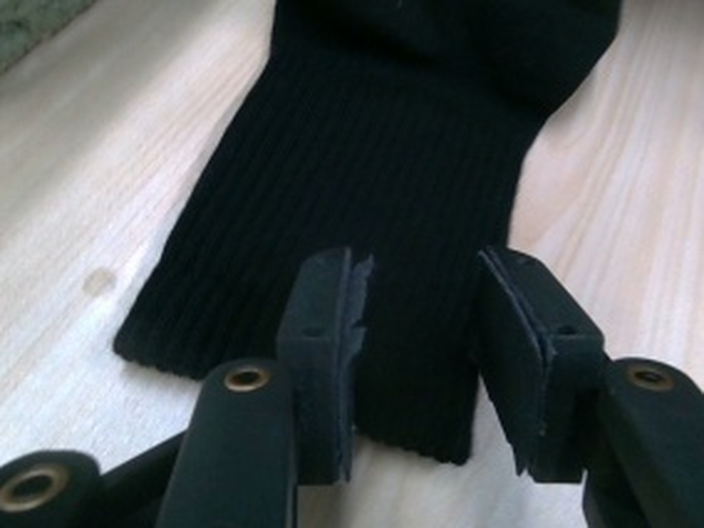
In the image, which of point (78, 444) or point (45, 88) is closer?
point (78, 444)

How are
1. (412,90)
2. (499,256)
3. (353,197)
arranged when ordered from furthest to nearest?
(412,90) → (353,197) → (499,256)

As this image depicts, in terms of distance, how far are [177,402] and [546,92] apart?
132 millimetres

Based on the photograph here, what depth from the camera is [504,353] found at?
8.4cm

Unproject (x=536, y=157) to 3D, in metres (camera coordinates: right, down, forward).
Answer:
(0.053, -0.031, 0.153)

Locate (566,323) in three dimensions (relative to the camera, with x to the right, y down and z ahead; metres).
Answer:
(0.029, 0.008, 0.073)

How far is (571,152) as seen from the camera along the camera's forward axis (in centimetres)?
15.7

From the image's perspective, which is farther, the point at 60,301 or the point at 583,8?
the point at 583,8

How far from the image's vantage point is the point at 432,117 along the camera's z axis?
0.147 meters

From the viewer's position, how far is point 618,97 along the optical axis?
0.174 m

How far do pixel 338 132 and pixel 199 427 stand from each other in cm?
8.2

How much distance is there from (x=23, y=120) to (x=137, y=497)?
0.098m

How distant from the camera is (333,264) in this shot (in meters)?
0.087

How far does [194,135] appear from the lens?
0.131 meters

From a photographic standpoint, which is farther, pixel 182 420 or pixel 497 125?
pixel 497 125

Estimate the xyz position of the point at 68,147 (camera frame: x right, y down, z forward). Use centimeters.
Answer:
(-6.4, -2.6, 12.2)

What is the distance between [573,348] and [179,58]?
0.400 ft

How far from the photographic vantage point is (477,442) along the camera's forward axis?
0.367 feet

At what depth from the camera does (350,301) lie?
0.084 metres

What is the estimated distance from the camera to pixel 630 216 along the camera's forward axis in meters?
0.151

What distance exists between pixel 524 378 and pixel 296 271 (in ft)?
0.146

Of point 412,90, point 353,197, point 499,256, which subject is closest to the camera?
point 499,256

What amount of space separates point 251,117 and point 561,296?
85mm
